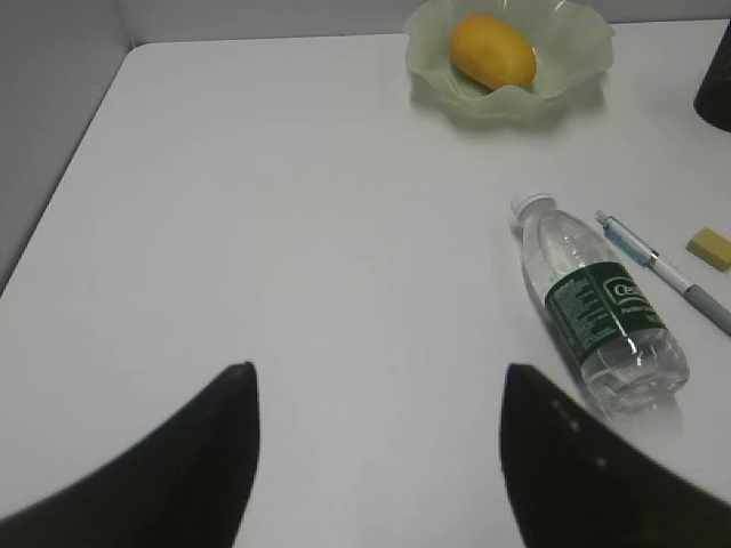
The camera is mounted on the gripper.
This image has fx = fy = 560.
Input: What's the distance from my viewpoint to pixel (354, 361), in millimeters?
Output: 396
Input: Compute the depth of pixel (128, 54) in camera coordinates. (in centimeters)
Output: 68.4
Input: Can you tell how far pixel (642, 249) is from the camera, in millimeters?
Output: 440
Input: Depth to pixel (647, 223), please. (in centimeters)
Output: 46.7
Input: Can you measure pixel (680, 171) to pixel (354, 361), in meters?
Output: 0.343
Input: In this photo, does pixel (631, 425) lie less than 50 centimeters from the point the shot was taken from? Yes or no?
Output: Yes.
